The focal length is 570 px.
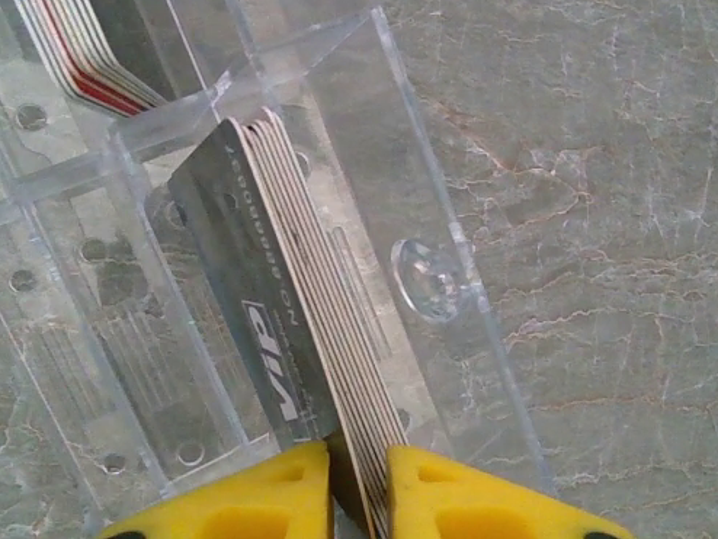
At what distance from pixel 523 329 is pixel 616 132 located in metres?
0.086

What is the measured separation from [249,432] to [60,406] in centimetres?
5.8

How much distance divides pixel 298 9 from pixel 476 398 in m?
0.150

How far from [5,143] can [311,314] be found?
12.9cm

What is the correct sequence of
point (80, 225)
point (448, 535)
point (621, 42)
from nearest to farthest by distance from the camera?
point (448, 535) → point (80, 225) → point (621, 42)

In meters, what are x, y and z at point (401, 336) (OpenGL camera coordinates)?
(0.015, -0.024, -0.202)

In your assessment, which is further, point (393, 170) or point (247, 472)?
point (393, 170)

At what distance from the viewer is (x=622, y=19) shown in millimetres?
219

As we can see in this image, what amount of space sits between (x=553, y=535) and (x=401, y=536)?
0.017 metres

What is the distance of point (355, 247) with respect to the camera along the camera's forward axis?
19.5 cm

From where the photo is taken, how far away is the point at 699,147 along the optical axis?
0.770 ft

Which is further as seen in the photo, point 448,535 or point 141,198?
point 141,198

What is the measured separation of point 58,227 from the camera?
0.551 ft

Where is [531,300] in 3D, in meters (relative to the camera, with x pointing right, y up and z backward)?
(0.066, -0.012, -0.216)

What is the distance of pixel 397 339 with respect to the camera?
7.95 inches

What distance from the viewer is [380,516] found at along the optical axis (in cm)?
8.8

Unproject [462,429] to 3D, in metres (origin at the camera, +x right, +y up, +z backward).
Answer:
(0.039, -0.059, -0.212)

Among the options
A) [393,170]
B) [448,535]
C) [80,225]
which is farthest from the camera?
[393,170]

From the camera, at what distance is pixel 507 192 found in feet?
0.690

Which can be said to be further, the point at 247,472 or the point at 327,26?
the point at 327,26

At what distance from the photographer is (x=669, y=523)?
24.5cm

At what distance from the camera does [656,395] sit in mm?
238

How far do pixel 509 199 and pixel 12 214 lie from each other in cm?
16.4
